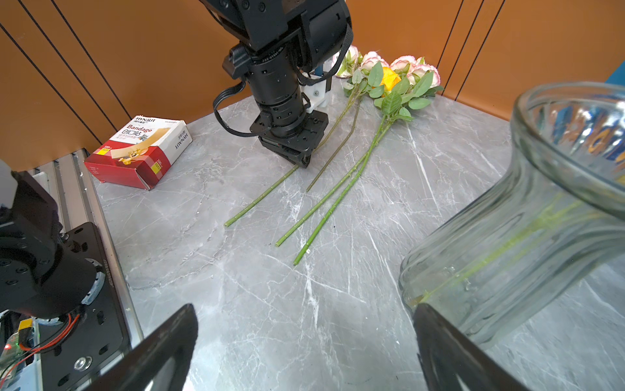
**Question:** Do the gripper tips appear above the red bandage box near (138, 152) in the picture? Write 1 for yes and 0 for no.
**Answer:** 0

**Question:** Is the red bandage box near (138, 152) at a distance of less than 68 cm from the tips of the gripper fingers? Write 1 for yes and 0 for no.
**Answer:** 1

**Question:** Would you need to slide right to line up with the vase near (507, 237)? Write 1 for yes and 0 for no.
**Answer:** 1

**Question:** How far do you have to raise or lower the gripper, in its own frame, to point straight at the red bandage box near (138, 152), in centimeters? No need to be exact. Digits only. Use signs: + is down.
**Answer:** 3

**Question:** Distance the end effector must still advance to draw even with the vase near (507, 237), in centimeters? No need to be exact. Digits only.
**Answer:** 5

